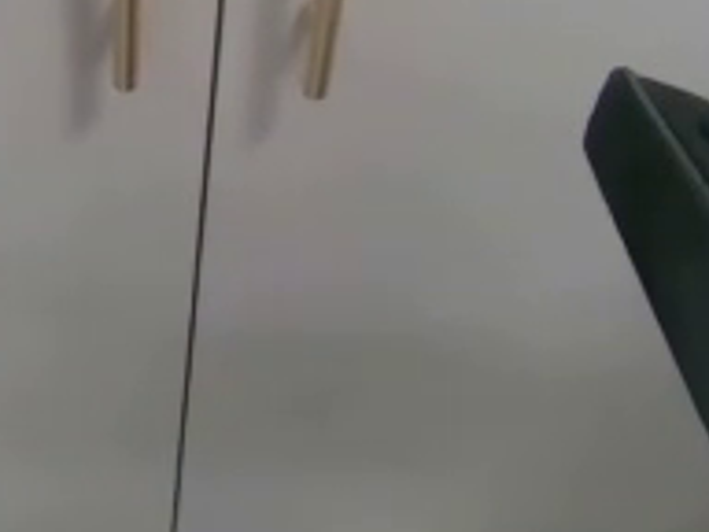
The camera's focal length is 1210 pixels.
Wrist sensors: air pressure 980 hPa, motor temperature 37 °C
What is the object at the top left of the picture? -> a gold-coloured door handle
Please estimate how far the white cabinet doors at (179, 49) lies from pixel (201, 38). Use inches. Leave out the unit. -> 0.4
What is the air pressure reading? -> The air pressure is 980 hPa.
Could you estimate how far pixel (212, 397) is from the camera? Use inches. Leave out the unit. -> 25.3
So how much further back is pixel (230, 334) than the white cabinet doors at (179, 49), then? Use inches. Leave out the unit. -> 5.3
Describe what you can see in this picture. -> Two plain pale cabinet doors with a narrow gap between them and a gold-coloured bar handle on each, with a black gripper part at the right edge.
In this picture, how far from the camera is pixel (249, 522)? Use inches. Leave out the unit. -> 29.0
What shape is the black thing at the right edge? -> a long, straight-sided bar
